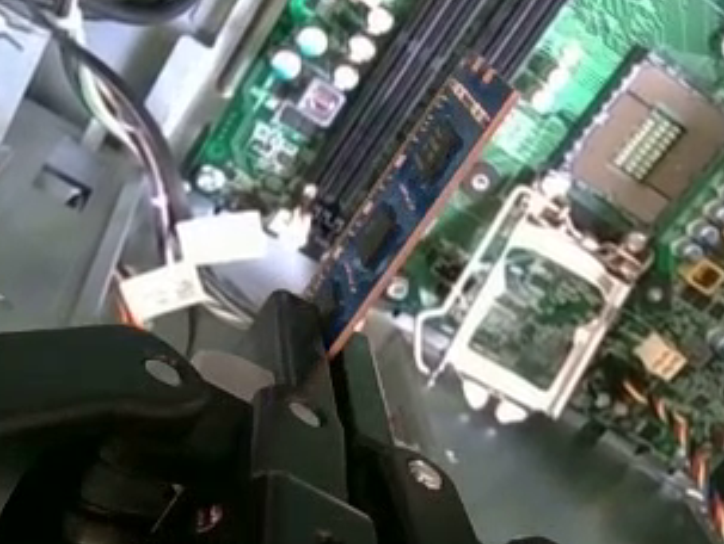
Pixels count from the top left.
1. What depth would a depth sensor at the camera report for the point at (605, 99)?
The camera is 301mm from the point at (605, 99).
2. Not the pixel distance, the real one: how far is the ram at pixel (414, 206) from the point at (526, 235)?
That's roughly 170mm.
